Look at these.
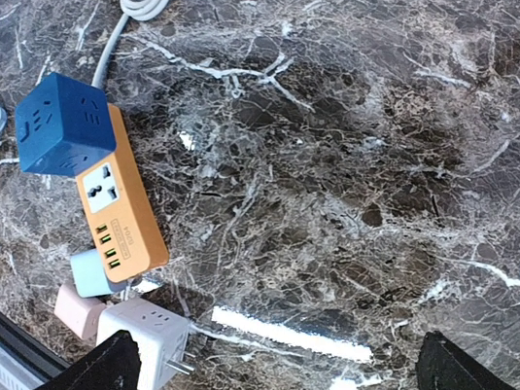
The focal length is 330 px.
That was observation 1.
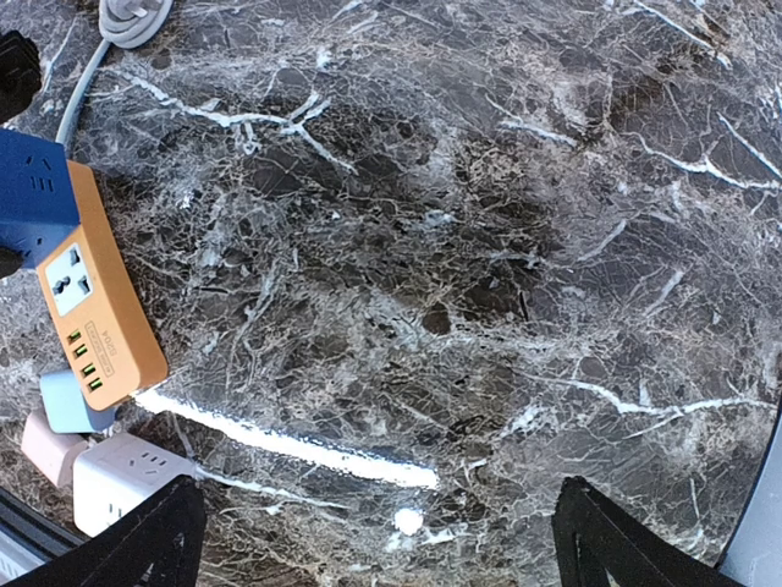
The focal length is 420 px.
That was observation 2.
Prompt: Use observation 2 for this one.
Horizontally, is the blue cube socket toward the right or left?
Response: left

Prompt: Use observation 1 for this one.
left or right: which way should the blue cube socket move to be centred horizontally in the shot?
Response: right

